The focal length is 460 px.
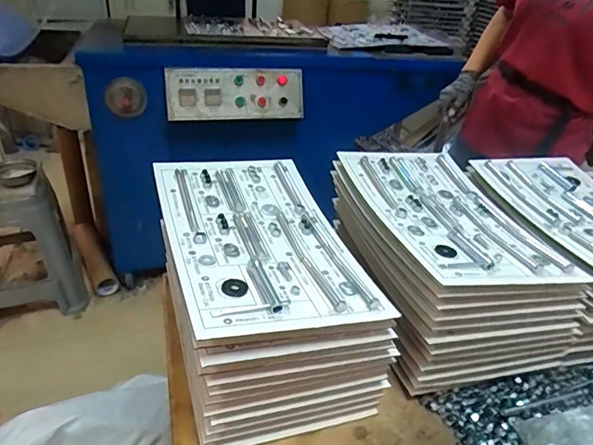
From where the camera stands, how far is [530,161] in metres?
0.95

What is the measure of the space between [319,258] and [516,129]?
822 mm

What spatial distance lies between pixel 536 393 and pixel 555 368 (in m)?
0.10

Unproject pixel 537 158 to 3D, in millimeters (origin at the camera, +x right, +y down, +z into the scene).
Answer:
(500, -133, 957)

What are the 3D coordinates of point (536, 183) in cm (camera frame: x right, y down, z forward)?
(46.7, -7.6, 89.9)

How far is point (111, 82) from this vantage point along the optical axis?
1472 mm

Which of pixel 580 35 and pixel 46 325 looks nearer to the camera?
pixel 580 35

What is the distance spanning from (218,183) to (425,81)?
1321mm

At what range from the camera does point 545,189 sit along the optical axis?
88.6cm

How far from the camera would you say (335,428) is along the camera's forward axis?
61.2 cm

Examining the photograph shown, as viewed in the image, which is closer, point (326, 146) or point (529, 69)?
point (529, 69)

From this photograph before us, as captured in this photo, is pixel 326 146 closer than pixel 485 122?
No

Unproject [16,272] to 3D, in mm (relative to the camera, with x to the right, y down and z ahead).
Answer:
(-1187, 211, 1946)

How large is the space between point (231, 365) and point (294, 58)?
1323 mm

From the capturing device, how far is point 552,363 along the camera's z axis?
0.69m

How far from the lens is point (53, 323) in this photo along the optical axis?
5.563 ft

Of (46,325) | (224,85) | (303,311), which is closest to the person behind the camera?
(303,311)

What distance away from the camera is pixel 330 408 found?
601 mm

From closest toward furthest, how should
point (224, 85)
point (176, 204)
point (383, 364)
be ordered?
1. point (383, 364)
2. point (176, 204)
3. point (224, 85)

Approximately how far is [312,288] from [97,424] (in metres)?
0.84

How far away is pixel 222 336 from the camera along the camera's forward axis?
1.508 ft

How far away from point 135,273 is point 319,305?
1523 mm

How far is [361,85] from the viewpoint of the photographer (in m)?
1.69
